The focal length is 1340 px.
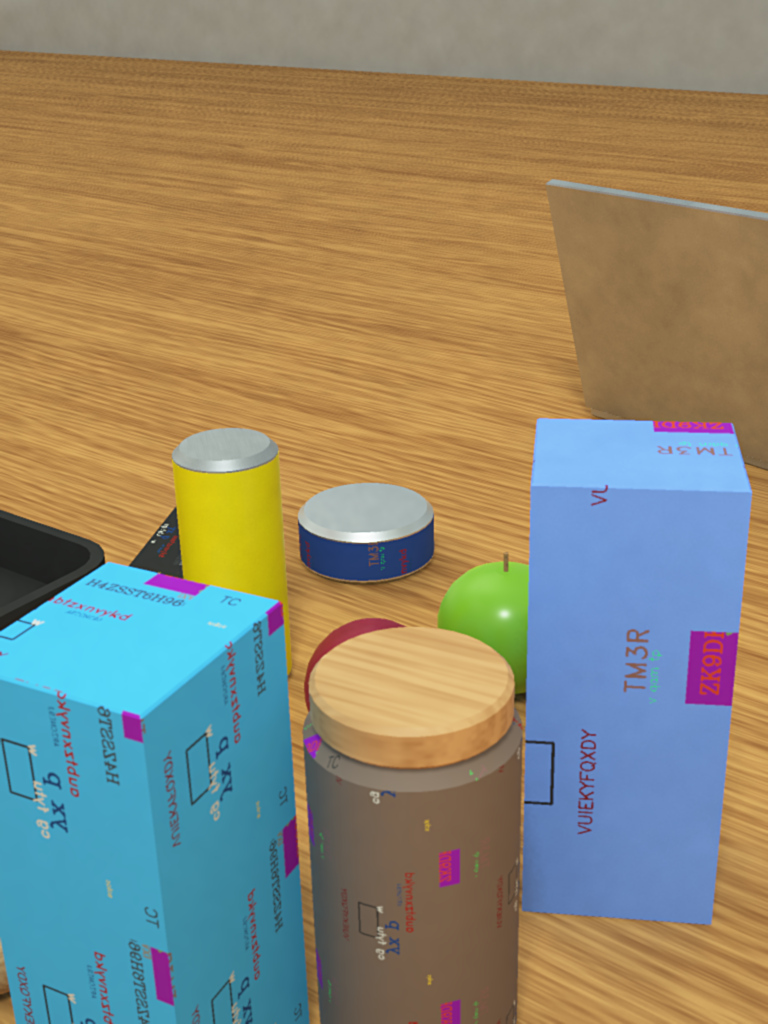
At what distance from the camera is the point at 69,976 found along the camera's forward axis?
0.416 metres

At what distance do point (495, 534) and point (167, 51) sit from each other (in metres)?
3.323

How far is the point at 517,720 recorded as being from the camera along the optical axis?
441mm

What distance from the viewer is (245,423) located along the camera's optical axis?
1.081 metres

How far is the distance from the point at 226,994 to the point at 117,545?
19.17 inches

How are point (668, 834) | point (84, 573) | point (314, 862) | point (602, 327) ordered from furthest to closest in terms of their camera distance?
point (602, 327) > point (84, 573) > point (668, 834) > point (314, 862)

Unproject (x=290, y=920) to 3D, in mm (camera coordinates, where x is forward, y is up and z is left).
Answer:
(457, -139, 32)

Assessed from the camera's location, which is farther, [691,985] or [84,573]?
[84,573]

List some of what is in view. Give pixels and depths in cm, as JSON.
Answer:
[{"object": "box", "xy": [630, 664], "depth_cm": 49.3}, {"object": "jar", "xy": [414, 829], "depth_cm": 41.5}]

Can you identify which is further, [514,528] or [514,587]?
[514,528]

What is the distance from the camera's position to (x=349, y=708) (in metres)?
0.416

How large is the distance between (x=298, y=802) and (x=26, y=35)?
406.3cm

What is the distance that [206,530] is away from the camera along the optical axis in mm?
660

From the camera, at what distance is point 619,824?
52.3 centimetres

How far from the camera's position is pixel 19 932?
1.378ft

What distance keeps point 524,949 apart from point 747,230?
20.15 inches

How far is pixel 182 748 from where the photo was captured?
1.238 ft

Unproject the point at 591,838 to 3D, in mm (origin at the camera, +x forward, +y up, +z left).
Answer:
(527, -128, -82)
